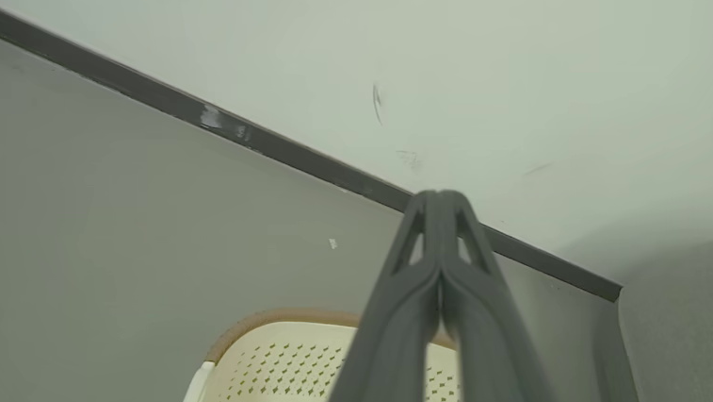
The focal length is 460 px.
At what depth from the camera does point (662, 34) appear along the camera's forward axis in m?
0.456

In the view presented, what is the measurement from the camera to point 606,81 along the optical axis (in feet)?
1.690

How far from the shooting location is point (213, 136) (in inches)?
27.52

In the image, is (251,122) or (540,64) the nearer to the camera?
(540,64)

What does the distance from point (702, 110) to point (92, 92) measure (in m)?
0.804

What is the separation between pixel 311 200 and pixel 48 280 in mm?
304

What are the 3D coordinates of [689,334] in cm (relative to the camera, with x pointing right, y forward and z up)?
(39.3, 50.3, -16.4)

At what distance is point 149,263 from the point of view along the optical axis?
561 millimetres

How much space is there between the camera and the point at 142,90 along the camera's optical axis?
0.678 metres

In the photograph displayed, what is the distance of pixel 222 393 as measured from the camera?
460 millimetres

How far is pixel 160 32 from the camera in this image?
0.612m

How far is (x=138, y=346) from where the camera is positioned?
0.508 metres

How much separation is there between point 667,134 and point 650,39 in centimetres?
14.9

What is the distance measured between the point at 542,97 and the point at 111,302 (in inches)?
20.84

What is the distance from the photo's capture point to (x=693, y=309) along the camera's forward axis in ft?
1.678

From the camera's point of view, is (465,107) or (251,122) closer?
(465,107)

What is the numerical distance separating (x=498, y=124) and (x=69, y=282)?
19.99 inches

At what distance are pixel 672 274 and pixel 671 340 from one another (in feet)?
0.288

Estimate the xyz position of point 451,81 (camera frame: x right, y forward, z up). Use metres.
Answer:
(0.119, 0.566, 0.151)

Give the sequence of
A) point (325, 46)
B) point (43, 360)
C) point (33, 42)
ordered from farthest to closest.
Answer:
point (33, 42) → point (325, 46) → point (43, 360)

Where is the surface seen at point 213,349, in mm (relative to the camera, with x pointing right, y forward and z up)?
(-101, 376, -107)

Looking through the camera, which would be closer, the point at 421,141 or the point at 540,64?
the point at 540,64

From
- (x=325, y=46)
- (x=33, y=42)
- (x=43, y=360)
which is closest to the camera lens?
(x=43, y=360)
